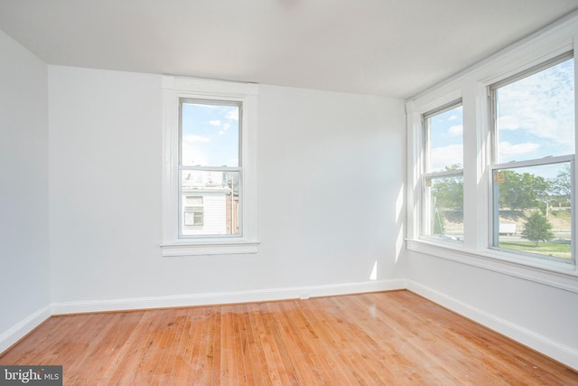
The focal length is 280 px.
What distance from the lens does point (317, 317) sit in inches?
116

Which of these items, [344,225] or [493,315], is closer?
[493,315]

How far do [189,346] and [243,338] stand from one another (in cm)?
46

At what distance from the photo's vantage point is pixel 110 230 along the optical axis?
301 cm

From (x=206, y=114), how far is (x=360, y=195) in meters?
2.23

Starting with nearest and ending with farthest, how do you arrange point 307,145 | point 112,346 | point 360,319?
point 112,346, point 360,319, point 307,145

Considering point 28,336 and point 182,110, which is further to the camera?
point 182,110

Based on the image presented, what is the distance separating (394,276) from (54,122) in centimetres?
443

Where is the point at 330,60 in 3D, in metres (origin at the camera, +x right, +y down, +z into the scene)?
(0.42, -1.34, 2.80)

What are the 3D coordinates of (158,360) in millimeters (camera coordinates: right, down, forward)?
(-1016, 1301, 2164)

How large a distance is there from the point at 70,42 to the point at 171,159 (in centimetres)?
133

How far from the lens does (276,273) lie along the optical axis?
11.3ft

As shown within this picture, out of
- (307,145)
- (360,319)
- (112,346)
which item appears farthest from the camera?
(307,145)

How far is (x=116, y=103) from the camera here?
119 inches

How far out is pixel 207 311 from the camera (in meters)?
3.07

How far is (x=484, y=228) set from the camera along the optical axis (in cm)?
284

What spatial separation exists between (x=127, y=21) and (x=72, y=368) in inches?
105

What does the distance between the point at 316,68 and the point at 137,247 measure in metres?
2.76

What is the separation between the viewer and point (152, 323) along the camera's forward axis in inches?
109

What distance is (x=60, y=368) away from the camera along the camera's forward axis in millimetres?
2061

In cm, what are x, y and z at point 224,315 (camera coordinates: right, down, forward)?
(-69, 131, 298)

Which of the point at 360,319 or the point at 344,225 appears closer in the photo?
the point at 360,319

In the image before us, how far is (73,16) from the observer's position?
6.99 ft
